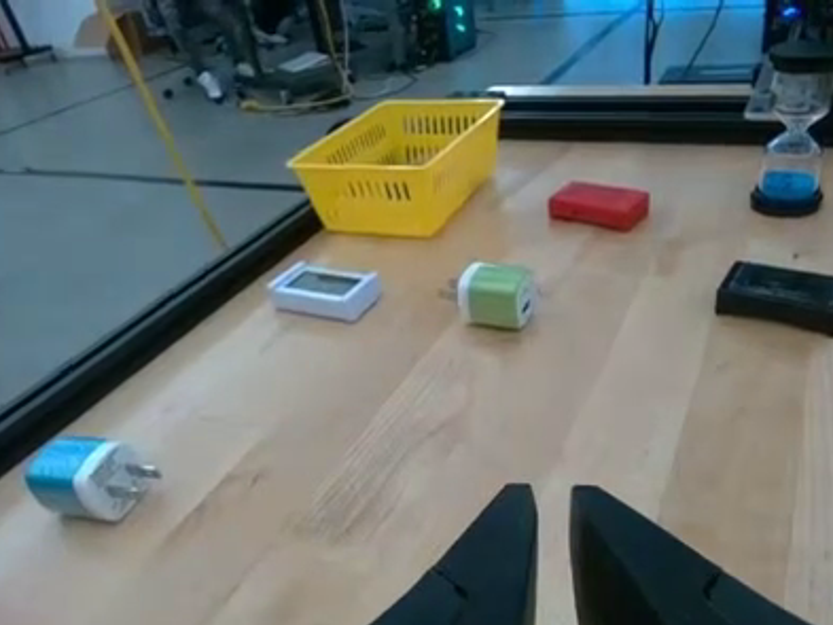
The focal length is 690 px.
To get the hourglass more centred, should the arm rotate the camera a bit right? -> yes
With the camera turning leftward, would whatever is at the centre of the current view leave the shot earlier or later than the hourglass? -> later
